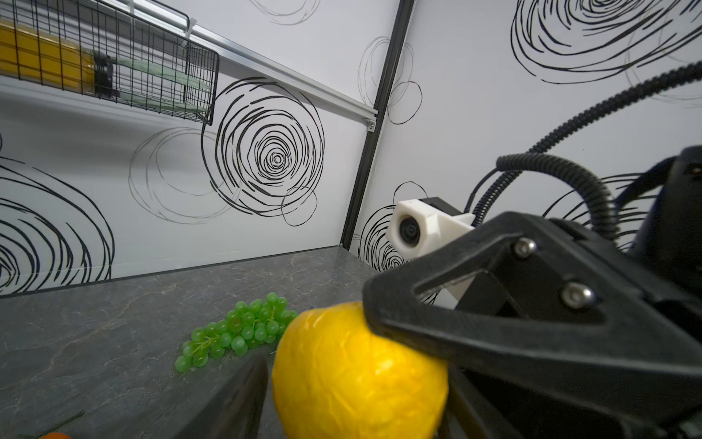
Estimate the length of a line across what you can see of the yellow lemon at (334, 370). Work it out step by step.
Actual span: about 5.2 cm
Endpoints: (272, 370), (446, 370)
Span in the image = 446 - 272 = 174 px
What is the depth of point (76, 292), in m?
0.395
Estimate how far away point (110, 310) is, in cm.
38.1
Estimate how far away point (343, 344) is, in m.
0.066
